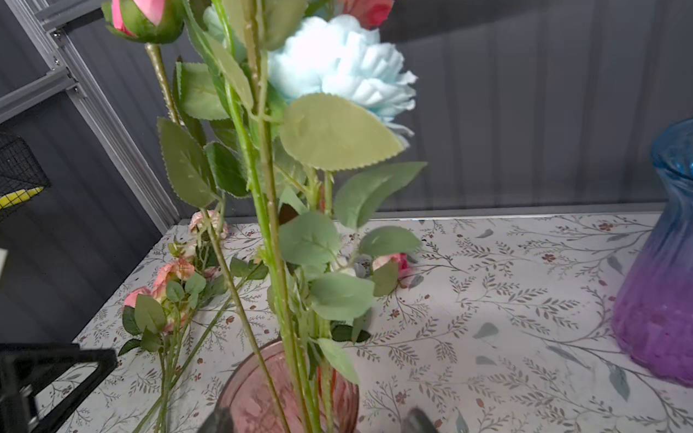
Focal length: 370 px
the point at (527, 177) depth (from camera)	610 millimetres
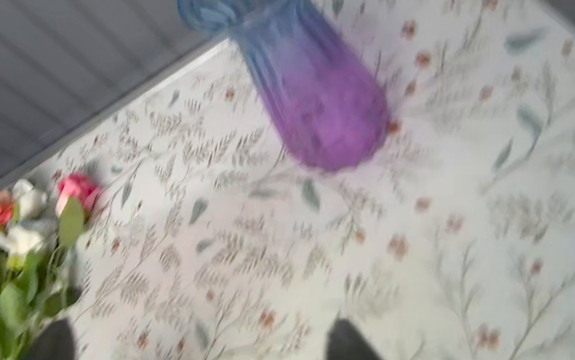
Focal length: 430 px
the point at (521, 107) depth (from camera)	400 millimetres
